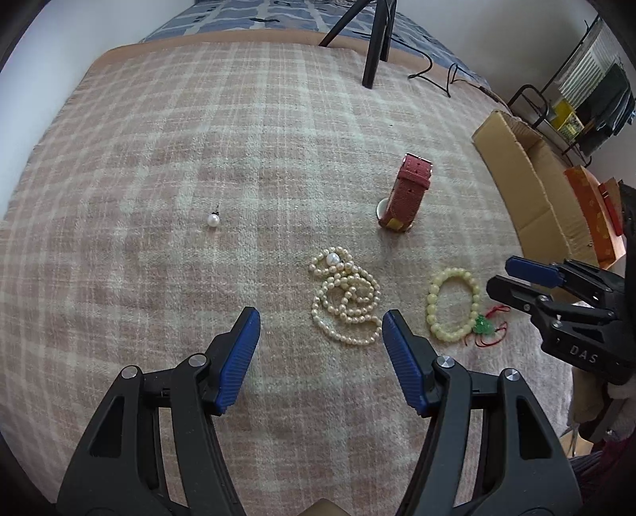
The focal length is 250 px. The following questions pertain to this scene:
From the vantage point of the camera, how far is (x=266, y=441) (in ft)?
0.368

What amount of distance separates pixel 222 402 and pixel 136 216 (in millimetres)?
147

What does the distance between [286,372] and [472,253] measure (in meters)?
0.182

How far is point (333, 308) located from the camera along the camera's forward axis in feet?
0.486

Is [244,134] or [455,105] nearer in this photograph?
[244,134]

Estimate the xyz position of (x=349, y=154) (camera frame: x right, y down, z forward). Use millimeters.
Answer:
(28, -85, 204)

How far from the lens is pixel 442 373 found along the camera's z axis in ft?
0.224

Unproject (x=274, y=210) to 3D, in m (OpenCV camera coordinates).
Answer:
(-0.030, -0.028, 0.168)

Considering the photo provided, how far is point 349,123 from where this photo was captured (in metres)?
0.224

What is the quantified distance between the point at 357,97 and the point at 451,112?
0.172 metres

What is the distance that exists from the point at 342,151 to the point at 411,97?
18.7cm

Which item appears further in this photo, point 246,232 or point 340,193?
point 340,193

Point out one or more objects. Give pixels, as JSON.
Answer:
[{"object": "pearl necklace", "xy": [345, 296]}]

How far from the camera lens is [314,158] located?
0.194m

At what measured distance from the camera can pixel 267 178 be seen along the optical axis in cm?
17.7

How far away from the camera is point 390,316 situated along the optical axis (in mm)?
110

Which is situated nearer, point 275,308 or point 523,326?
point 275,308

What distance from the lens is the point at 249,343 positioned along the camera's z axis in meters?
0.102
